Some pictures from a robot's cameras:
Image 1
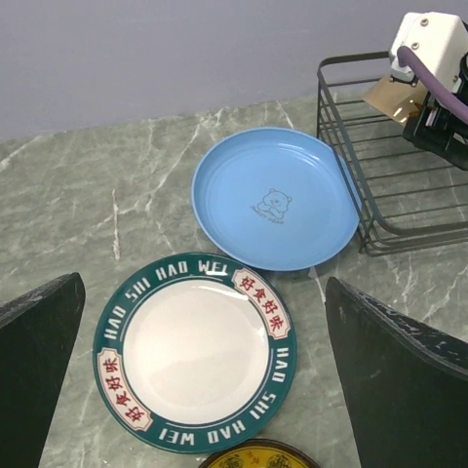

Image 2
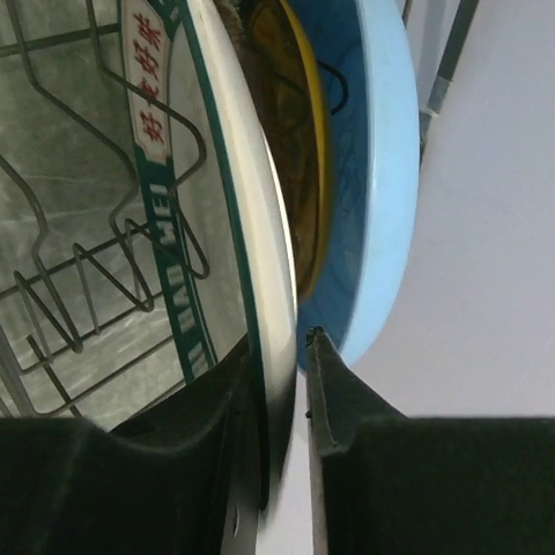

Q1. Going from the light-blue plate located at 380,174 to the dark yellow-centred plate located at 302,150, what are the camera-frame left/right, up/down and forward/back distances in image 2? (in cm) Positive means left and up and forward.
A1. [2, 1, 3]

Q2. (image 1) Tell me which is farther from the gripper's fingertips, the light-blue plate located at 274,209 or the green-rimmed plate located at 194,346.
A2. light-blue plate

